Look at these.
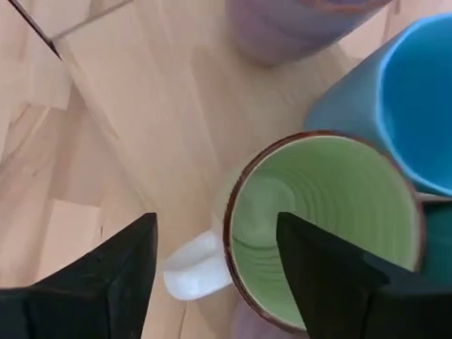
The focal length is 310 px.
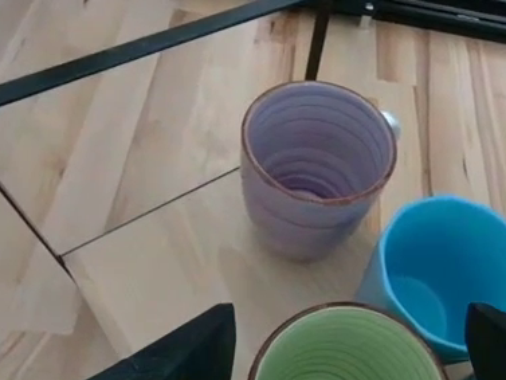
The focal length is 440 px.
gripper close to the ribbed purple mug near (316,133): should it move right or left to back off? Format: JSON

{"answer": "right"}

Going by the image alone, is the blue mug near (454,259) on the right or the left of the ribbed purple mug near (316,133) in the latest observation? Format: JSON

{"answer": "right"}

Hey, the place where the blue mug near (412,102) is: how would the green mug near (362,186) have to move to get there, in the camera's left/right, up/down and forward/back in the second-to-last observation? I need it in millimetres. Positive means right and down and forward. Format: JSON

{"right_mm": 68, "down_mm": -55, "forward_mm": 58}

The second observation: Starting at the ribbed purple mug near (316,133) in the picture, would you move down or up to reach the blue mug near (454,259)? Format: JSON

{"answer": "down"}

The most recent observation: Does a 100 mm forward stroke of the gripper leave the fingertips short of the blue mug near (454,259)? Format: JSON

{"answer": true}

